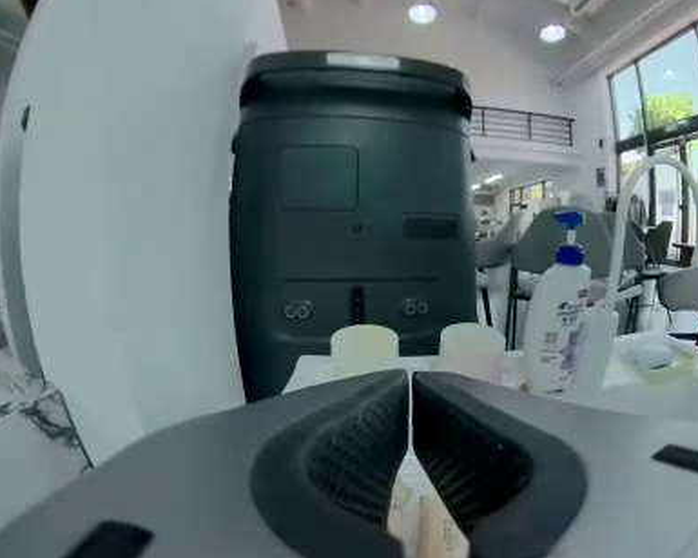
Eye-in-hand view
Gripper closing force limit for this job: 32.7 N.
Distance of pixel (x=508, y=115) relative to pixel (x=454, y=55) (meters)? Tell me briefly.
Somewhere around 1.79 m.

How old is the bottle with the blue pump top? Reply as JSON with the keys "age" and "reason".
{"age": null, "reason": "The photo can't show how old the bottle is."}

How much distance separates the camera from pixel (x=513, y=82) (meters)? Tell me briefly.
Roughly 4.23 m.

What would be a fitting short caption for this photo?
Gripper facing a countertop in a bright room

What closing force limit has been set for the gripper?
The gripper's closing force limit is 32.7 N.

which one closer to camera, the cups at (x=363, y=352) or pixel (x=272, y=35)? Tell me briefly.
The cups at (x=363, y=352) is nearer.

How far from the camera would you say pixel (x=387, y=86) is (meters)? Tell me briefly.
I'd estimate 0.43 m.

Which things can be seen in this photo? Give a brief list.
Gripper, pump bottle, two pale cup-like containers, large dark casing, chairs, railing, windows, ceiling lights

